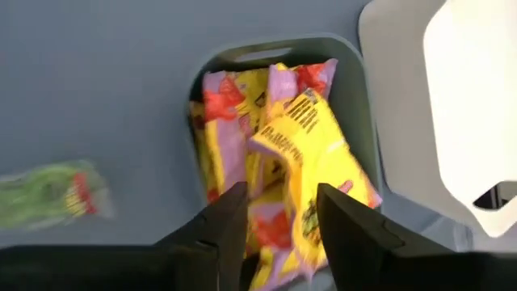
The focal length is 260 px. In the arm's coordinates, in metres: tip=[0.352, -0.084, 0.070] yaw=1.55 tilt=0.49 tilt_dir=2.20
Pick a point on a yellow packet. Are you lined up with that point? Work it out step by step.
Yellow packet: at (302, 137)
Going straight down, the gripper lands at: (256, 177)
Offset right in the picture ≈ 0.019 m
Offset up in the picture ≈ 0.021 m
Picture right, in the arm's axes = (cos(yaw), sin(yaw)) = (cos(1.55), sin(1.55)) = (0.021, 1.000)
Picture up, in the arm's axes = (-sin(yaw), cos(yaw)) = (-1.000, 0.021)
Move = offset right × picture right + offset up × picture up = 0.019 × (0.021, 1.000) + 0.021 × (-1.000, 0.021) = (-0.021, 0.019) m
Target = tip + move = (0.352, -0.084) + (-0.021, 0.019) = (0.331, -0.065) m
Length of the move = √((-0.021)² + 0.019²) = 0.028 m
Lined up (within 0.02 m)? 0.028 ≥ 0.02, so no
